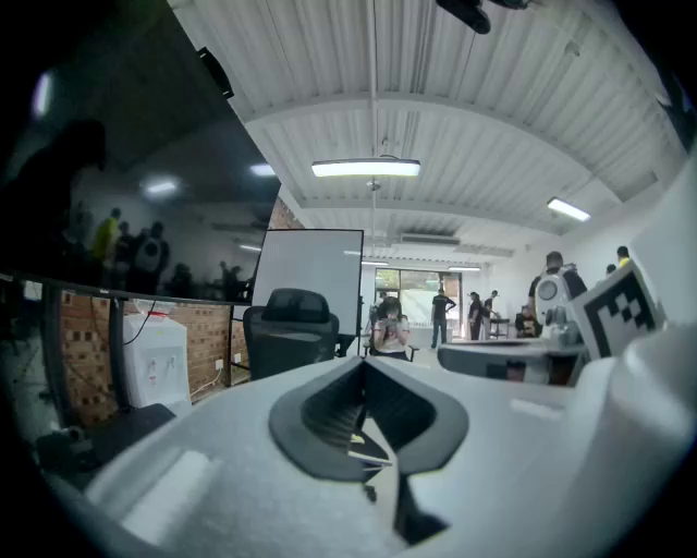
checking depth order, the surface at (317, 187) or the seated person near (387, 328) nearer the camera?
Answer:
the seated person near (387, 328)
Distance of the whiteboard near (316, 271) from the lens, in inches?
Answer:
48.6 in
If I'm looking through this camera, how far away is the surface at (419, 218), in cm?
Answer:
276.6 cm
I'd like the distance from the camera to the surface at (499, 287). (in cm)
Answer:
368.4 cm
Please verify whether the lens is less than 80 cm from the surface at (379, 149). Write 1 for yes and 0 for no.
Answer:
0
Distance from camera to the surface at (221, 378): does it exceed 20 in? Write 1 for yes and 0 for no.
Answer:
1
